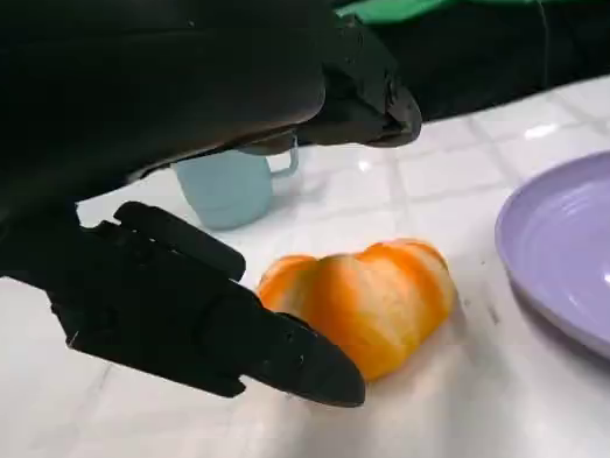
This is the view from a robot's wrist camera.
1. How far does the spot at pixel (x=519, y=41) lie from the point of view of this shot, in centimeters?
63.4 centimeters
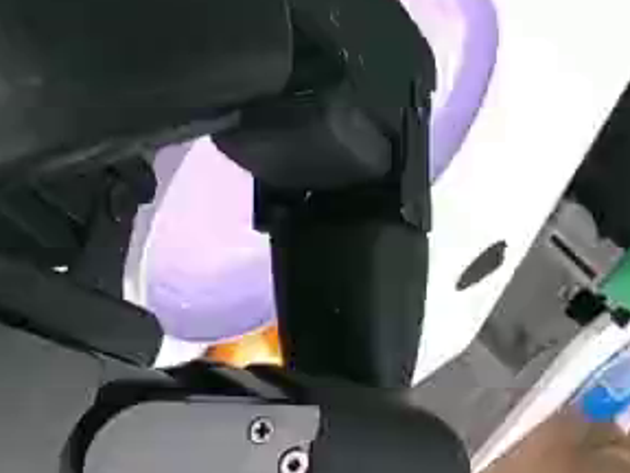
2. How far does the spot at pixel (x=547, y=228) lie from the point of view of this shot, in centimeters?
99.6 centimeters
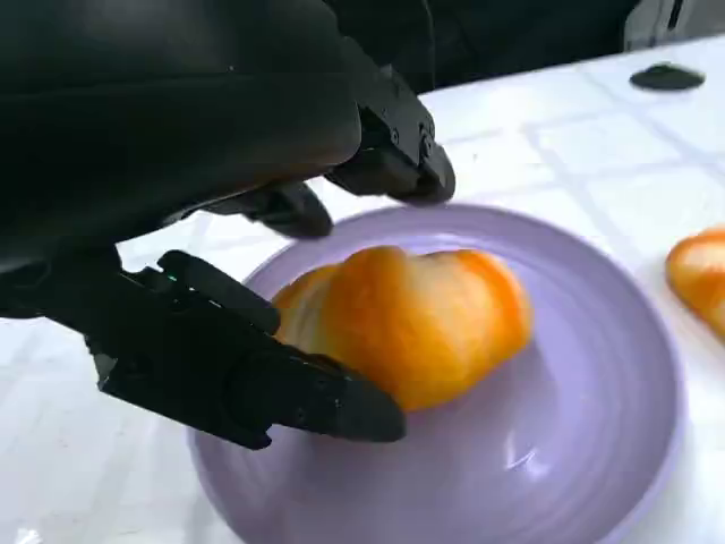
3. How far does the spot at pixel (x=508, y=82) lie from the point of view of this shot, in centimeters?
45.1 centimeters
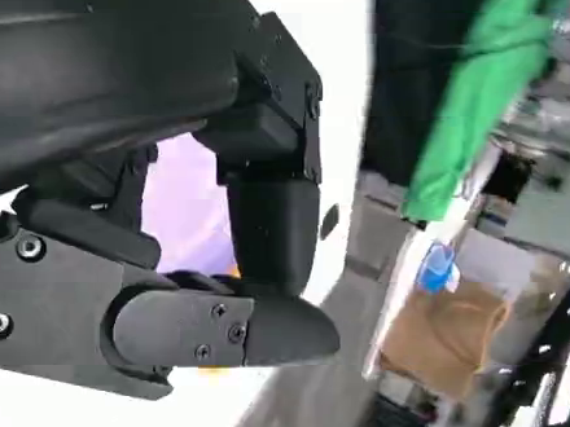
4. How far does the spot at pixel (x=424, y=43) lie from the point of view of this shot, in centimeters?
77.7 centimeters
